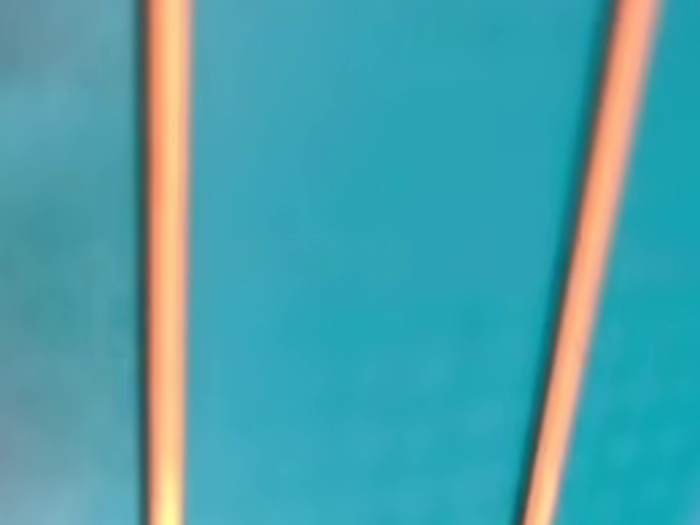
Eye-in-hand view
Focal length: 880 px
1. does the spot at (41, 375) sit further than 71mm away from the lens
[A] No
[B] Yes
B
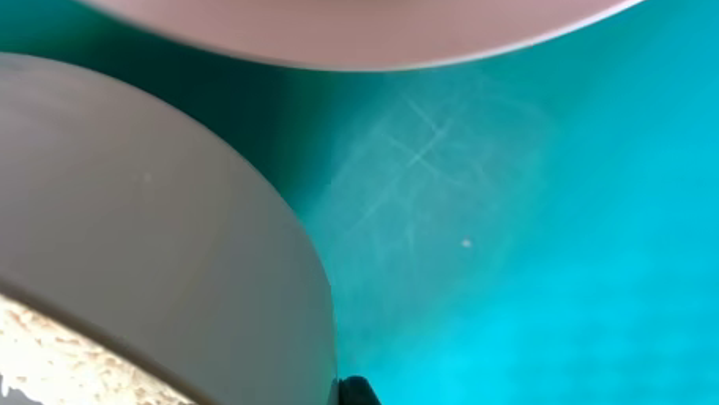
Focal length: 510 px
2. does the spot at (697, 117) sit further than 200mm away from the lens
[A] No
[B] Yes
A
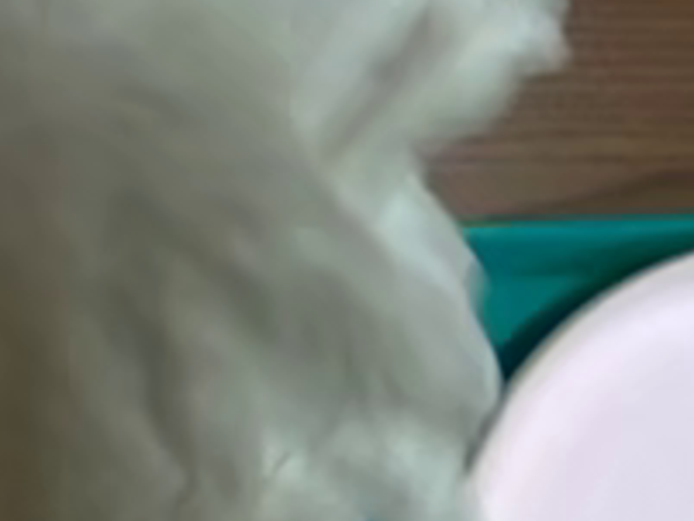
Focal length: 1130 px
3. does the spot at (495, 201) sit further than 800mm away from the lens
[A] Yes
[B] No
B
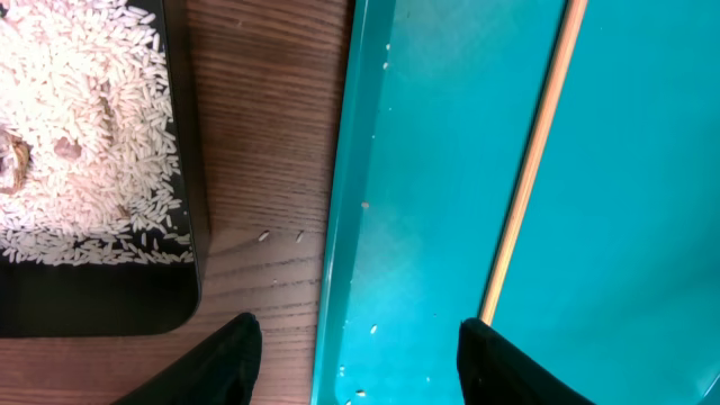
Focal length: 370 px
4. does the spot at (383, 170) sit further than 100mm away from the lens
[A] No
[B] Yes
B
